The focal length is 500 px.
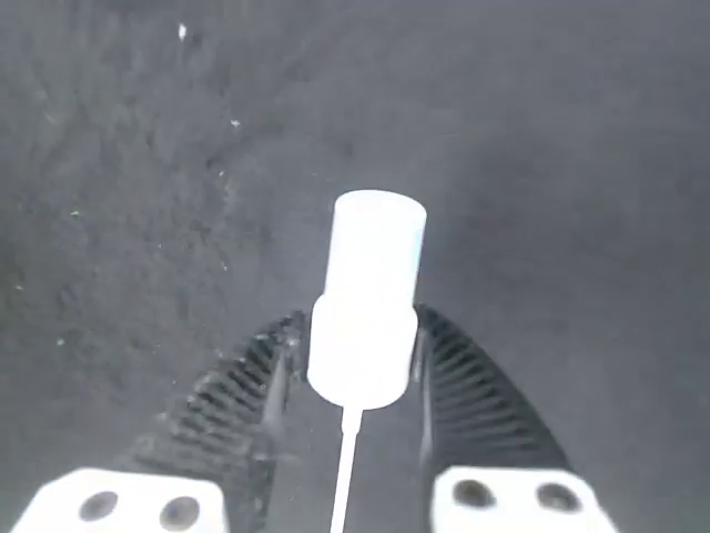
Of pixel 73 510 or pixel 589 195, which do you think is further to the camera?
pixel 589 195

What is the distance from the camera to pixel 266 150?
13.8cm

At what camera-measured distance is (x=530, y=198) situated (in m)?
0.14

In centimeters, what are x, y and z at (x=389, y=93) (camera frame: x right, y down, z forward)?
(1.1, -4.3, 13.1)

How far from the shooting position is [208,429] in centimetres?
9.1

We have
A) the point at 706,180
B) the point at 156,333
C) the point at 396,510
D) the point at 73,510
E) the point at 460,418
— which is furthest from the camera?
the point at 396,510

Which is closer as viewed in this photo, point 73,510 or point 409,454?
point 73,510

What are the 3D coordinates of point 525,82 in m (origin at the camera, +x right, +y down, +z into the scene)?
(0.045, -0.045, 0.128)

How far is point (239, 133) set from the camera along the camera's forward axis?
13.7 centimetres

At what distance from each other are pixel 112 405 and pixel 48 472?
4.6cm

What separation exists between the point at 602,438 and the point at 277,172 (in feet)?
0.46

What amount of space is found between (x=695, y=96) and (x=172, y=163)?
139 mm

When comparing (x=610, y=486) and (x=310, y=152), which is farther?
(x=610, y=486)

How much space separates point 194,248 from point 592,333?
0.12 metres

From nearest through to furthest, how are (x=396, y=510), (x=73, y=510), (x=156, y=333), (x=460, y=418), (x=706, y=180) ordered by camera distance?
1. (x=73, y=510)
2. (x=460, y=418)
3. (x=706, y=180)
4. (x=156, y=333)
5. (x=396, y=510)

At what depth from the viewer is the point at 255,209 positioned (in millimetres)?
146

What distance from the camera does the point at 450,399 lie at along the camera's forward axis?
98 mm

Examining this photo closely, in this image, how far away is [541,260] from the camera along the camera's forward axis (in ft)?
0.49

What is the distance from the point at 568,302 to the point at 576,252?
1.7 cm

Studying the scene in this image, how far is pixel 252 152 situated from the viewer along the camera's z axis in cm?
13.9

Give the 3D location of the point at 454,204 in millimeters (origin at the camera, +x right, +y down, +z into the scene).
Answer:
(30, -16, 142)

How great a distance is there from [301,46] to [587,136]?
7.8cm

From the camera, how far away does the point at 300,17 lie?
124mm
